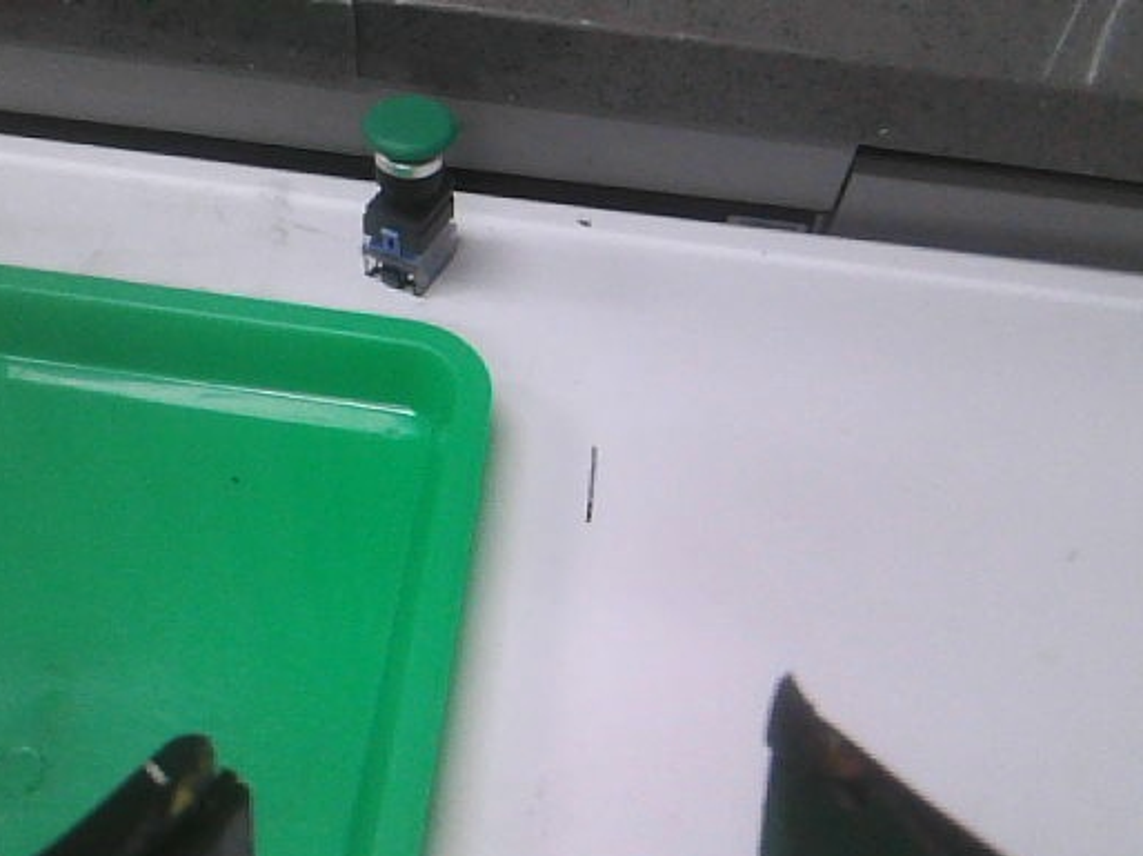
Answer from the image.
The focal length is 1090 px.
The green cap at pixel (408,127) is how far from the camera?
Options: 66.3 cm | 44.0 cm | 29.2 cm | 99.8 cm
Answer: 44.0 cm
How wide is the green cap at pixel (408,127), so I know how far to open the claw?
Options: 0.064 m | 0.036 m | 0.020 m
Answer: 0.036 m
